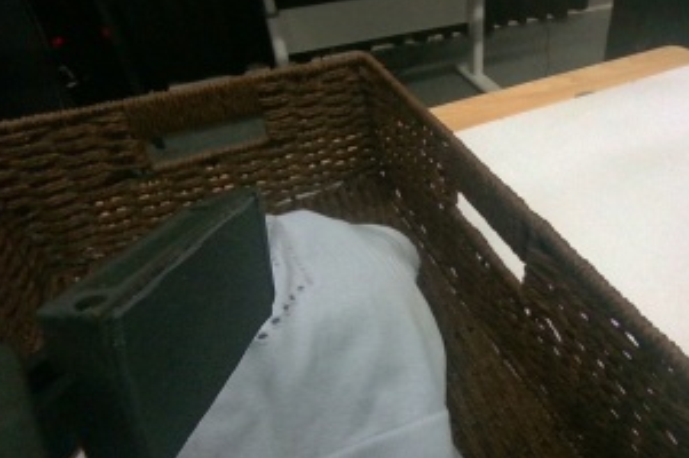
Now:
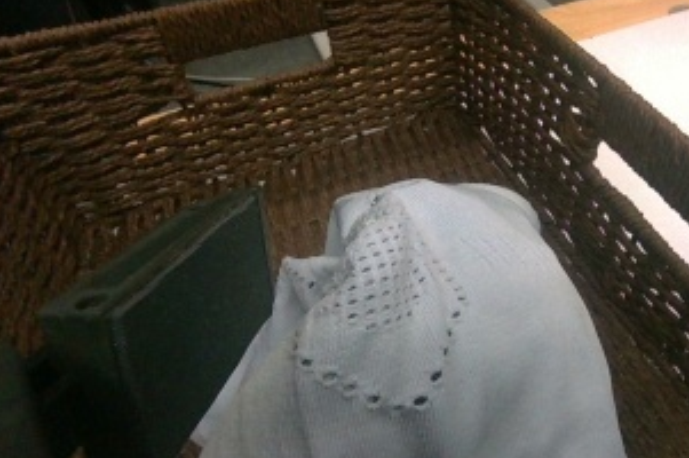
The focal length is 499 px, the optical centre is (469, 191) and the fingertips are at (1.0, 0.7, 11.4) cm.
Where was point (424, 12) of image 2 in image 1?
[342, 99]
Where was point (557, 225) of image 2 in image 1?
[447, 264]
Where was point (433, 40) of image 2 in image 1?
[351, 120]
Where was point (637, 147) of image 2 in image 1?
[468, 186]
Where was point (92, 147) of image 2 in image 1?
[65, 206]
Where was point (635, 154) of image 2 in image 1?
[468, 192]
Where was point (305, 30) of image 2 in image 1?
[243, 114]
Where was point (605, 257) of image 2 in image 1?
[472, 282]
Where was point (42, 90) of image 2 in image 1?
[29, 160]
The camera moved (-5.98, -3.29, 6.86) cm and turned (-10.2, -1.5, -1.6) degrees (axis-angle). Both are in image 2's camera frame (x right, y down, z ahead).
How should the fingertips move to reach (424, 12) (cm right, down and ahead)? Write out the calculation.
Match in image 1: (342, 99)
Lens distortion: small
Corrected for the turn = (342, 99) rotated by (10.2, 1.5, 1.6) degrees = (354, 0)
Disparity in x = 354 - 424 = -70 px
Pixels from centre = 354 - 469 = -115 px
Depth = (focal length * move right - pixels from centre * move ahead) / disparity = (499 * (-5.98) - (-115) * 6.86) / (-70) = (-2984.02 - (-788.9)) / (-70) = -2195.12 / (-70) = 31.4 cm
Right of the camera = (x - centre x) * depth / focal length = (424 - 469) * 31.4 / 499 = -2.8 cm
Down from the camera = (y - centre y) * depth / focal length = (12 - 191) * 31.4 / 499 = -11.3 cm
Offset = (right, down, depth) - fingertips = (-2.8, -11.3, 31.4) - (1.0, 0.7, 11.4) = (-3.8, -12.0, 20.0) cm
Between the fingers? no
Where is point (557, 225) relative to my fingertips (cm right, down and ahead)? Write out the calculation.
Match in image 1: (447, 264)
Lens distortion: small
Corrected for the turn = (447, 264) rotated by (10.2, 1.5, 1.6) degrees = (459, 174)
Disparity in x = 459 - 557 = -98 px
Pixels from centre = 459 - 469 = -10 px
Depth = (focal length * move right - pixels from centre * move ahead) / disparity = (499 * (-5.98) - (-10) * 6.86) / (-98) = (-2984.02 - (-68.6)) / (-98) = -2915.42 / (-98) = 29.7 cm
Right of the camera = (x - centre x) * depth / focal length = (557 - 469) * 29.7 / 499 = 5.2 cm
Down from the camera = (y - centre y) * depth / focal length = (225 - 191) * 29.7 / 499 = 2.0 cm
Offset = (right, down, depth) - fingertips = (5.2, 2.0, 29.7) - (1.0, 0.7, 11.4) = (4.2, 1.3, 18.3) cm
Between the fingers? no
